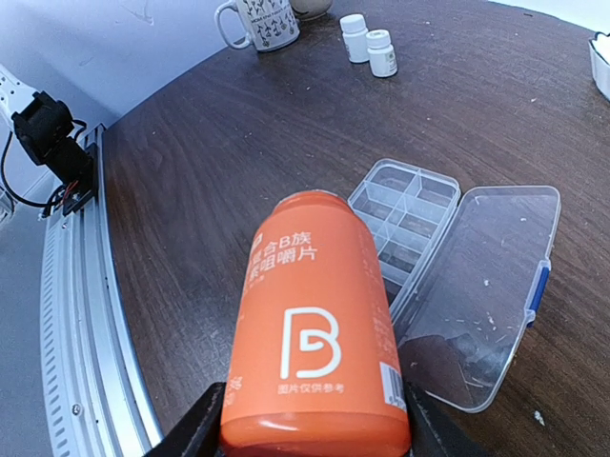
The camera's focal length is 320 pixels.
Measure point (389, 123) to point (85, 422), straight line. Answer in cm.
36.9 cm
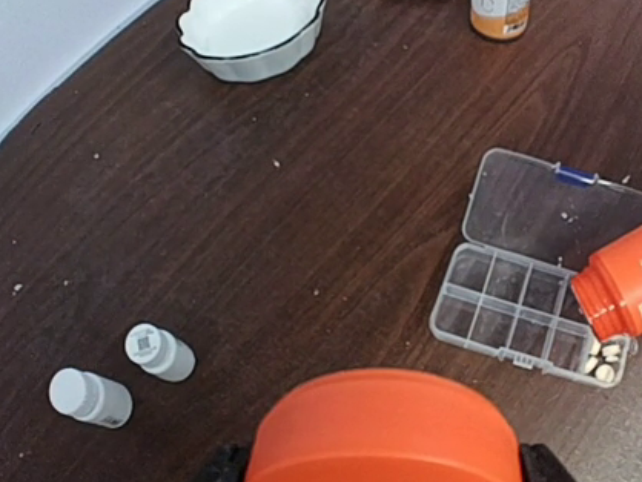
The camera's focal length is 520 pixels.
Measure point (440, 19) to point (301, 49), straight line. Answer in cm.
13.7 cm
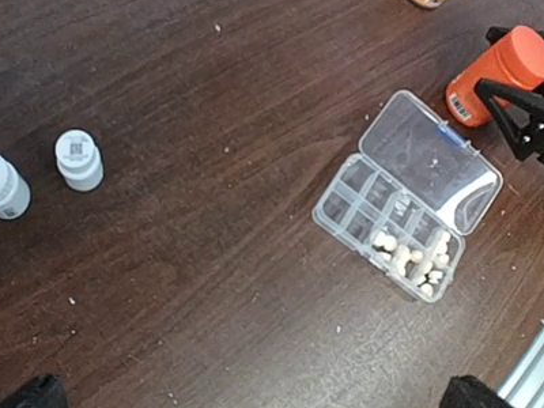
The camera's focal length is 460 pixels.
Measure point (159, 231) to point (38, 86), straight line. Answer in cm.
15.1 cm
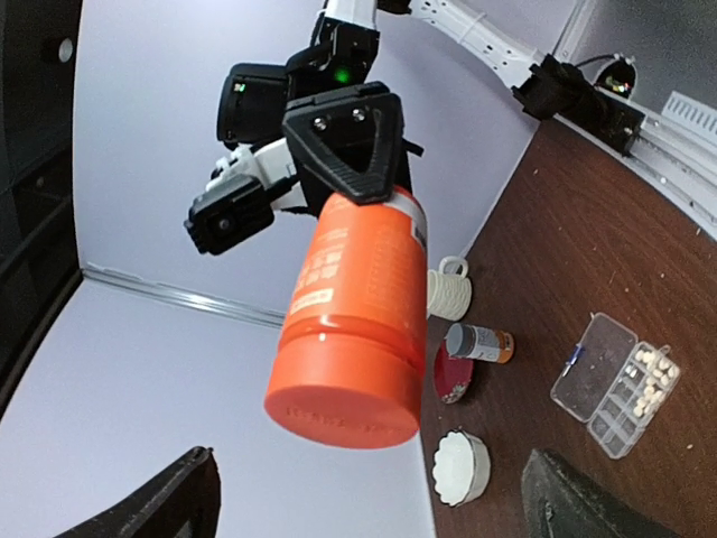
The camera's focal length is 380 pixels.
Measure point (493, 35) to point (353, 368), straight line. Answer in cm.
49.4 cm
